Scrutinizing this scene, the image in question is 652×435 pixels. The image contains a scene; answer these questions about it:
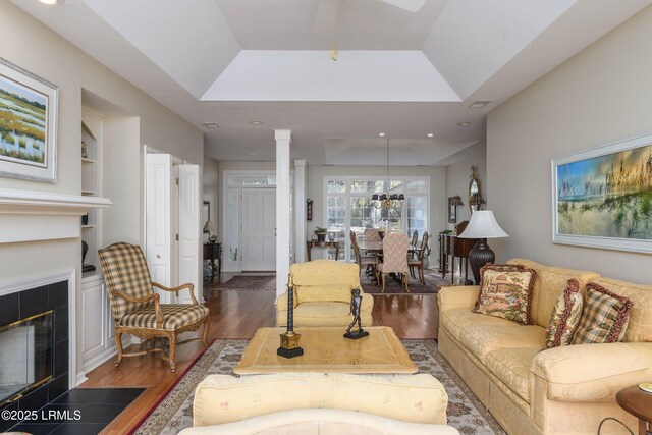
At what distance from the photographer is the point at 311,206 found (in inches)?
380

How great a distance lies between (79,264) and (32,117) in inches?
45.8

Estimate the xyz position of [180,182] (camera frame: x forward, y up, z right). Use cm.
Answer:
(476, 43, -178)

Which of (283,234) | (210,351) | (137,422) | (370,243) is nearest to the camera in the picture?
(137,422)

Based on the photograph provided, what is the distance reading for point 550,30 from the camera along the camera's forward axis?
267 cm

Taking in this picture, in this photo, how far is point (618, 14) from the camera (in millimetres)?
2508

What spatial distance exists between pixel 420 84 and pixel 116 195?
3.38m

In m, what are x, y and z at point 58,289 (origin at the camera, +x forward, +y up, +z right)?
(2.81, -0.53, -1.94)

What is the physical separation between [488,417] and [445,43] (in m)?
3.10

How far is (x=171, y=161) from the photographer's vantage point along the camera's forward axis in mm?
4137

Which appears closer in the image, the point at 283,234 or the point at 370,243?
the point at 283,234

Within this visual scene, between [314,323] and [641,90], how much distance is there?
300 cm

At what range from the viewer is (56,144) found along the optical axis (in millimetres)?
2762

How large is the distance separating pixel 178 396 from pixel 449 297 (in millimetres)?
2384

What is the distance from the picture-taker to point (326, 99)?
13.8 feet

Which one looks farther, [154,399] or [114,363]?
[114,363]

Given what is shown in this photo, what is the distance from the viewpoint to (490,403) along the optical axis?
2.50 meters

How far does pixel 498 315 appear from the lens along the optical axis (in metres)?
3.14

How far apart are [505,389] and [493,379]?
166mm

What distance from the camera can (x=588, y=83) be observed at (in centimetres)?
298

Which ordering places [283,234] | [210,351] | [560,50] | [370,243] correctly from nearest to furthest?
[560,50] < [210,351] < [283,234] < [370,243]

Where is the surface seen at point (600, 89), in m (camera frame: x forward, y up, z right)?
(2.86, 0.95, 2.03)

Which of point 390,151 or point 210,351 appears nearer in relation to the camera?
point 210,351
